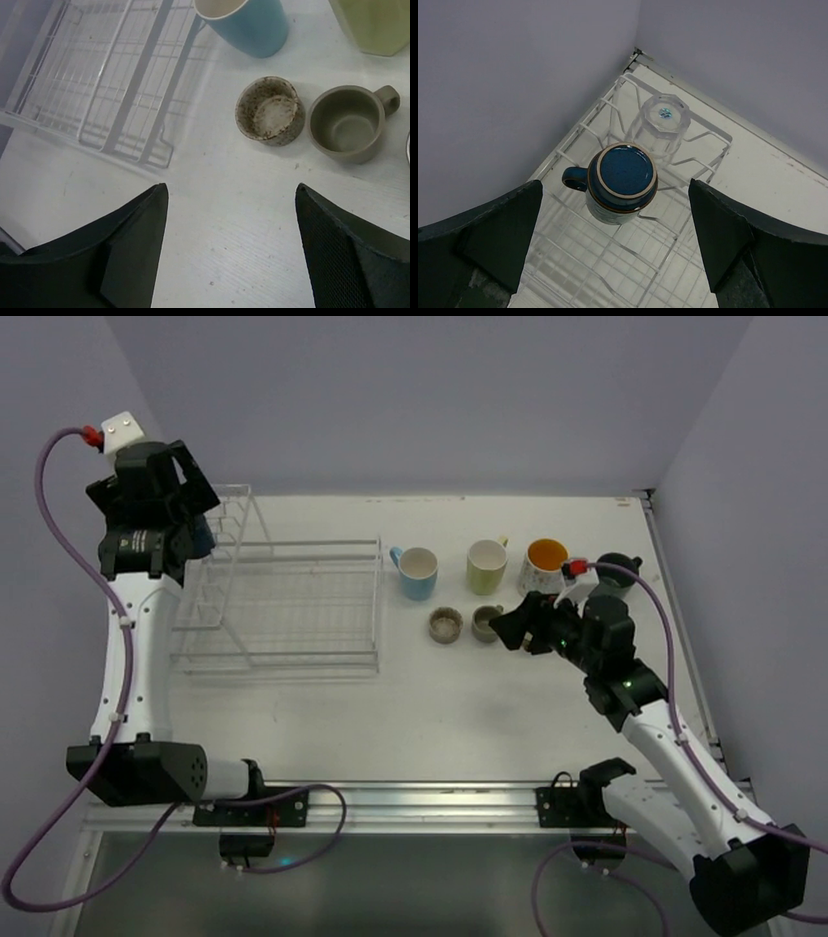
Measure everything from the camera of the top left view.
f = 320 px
**Tell me the distance between the camera and the point at (249, 93). Report lengths in mm.**
353 mm from the camera.

**distance camera the grey-brown cups at pixel (269, 109)
Report lengths in mm.**
Close to 364 mm.

**In terms of depth, which comes first from the camera: the point at (123, 272) or the point at (258, 140)?**
The point at (123, 272) sits closer.

**Need the camera-distance difference: the point at (229, 63) minus the point at (380, 166). Report lengths in mm.**
It's 136 mm farther away.

**Give the depth of the point at (326, 163) relative to the camera. Report lengths in mm.**
Maybe 318 mm.

